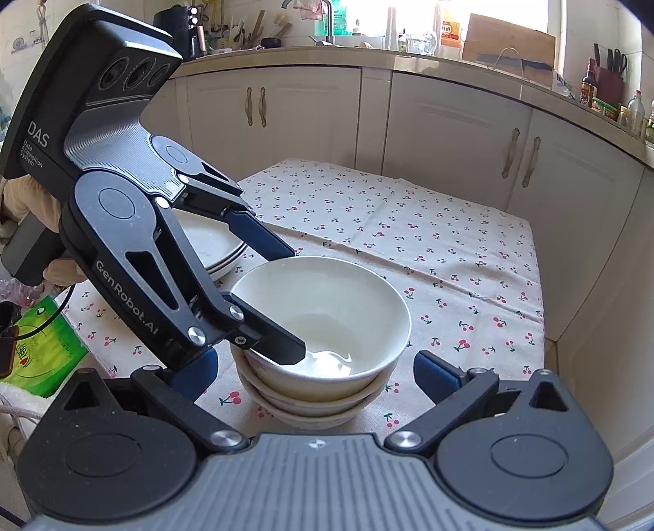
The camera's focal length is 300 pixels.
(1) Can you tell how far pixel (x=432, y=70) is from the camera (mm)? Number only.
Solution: 568
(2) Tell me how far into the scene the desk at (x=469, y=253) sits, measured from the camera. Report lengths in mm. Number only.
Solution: 393
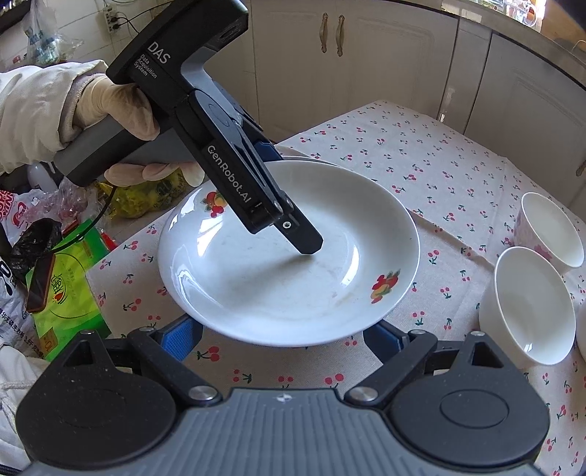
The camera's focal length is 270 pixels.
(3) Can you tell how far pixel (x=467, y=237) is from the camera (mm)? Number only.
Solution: 253
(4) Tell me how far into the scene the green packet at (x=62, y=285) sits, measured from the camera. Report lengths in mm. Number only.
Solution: 475
